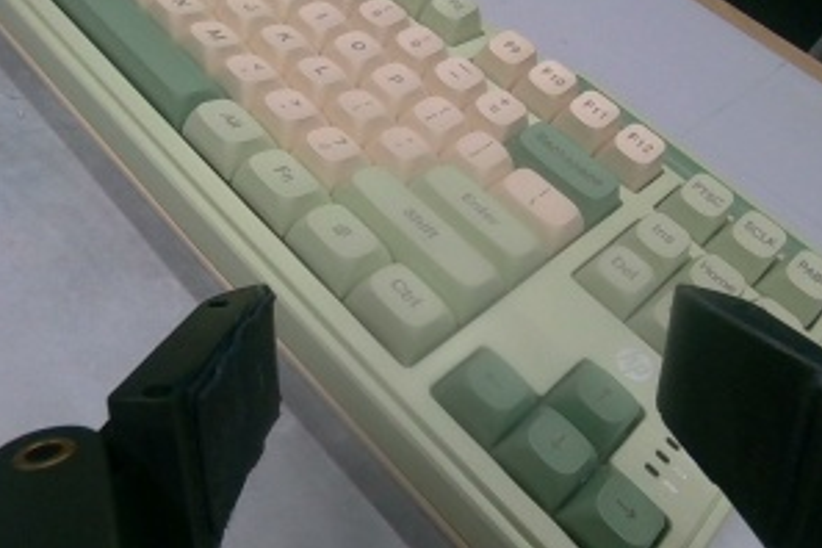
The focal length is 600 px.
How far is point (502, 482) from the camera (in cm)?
12.8
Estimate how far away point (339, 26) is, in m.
0.201
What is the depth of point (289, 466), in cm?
14.1
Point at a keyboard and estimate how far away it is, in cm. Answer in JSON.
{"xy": [391, 167], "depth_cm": 17.1}
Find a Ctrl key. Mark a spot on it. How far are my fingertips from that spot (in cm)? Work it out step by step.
Where the fingertips would meet: at (469, 342), depth: about 11.2 cm
Ctrl key: at (397, 305), depth: about 14.1 cm
Ahead = object depth - fingertip depth = 14.1 - 11.2 = 2.9 cm
Right of the fingertips: about -1.5 cm
Down from the fingertips: about -0.7 cm
Distance = sqrt(ahead^2 + right^2 + down^2) = sqrt(2.9^2 + (-1.5)^2 + (-0.7)^2) = 3.3 cm
